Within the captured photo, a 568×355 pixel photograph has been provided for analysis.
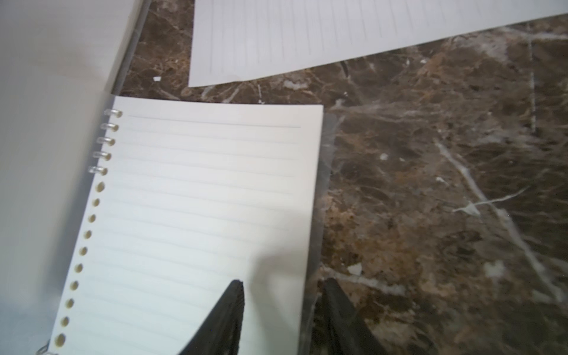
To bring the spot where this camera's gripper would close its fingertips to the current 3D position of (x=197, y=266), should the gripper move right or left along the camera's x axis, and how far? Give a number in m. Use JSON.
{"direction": "left", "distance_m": 0.050}

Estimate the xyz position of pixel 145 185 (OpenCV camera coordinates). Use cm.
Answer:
(-9.0, 0.5, 13.0)

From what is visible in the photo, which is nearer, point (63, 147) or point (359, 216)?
point (359, 216)

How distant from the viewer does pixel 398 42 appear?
0.119m

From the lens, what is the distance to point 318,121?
119mm

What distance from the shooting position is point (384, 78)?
4.60 inches

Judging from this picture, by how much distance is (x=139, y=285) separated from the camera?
118 millimetres

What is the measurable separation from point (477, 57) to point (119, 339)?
0.251 m

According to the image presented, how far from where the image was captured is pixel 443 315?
9.2cm

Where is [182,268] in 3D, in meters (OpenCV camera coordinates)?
(-0.059, 0.050, 0.115)

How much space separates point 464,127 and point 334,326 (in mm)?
112

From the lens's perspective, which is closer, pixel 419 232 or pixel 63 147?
pixel 419 232

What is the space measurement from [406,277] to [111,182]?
0.611 feet

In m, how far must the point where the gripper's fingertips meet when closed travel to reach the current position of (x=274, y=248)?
0.021

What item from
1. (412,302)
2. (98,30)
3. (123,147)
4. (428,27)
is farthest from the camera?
(98,30)

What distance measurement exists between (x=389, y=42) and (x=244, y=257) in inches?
5.75

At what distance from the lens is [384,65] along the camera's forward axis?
0.388ft

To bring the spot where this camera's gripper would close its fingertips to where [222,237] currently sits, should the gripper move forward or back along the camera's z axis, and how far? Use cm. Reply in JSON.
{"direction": "forward", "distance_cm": 2.0}

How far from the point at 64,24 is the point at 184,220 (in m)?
0.212

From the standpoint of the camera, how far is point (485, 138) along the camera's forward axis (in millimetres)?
101

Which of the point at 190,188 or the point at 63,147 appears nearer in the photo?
the point at 190,188

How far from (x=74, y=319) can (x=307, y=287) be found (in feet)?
0.473

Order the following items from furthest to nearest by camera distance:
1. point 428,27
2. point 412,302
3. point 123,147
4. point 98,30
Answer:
point 98,30, point 123,147, point 428,27, point 412,302

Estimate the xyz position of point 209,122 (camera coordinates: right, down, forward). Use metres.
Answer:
(-0.049, -0.033, 0.131)

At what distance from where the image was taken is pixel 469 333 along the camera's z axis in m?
0.089

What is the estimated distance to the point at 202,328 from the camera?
0.214 ft

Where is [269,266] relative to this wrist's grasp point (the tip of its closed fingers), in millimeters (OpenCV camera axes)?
(-8, -5, 13)
